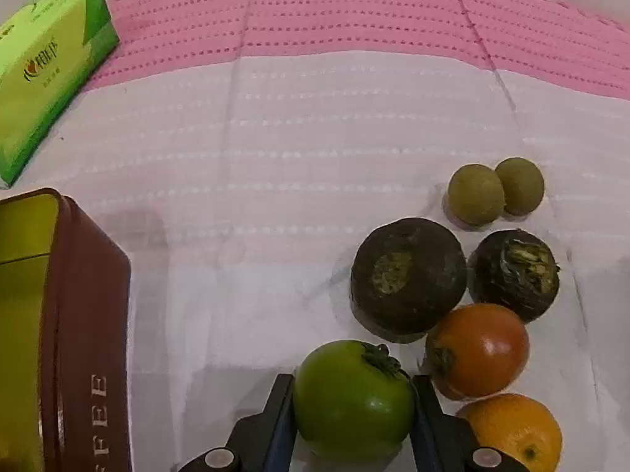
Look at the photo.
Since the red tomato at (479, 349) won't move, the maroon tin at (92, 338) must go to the right in the image to meet it.
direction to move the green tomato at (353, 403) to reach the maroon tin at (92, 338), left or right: left
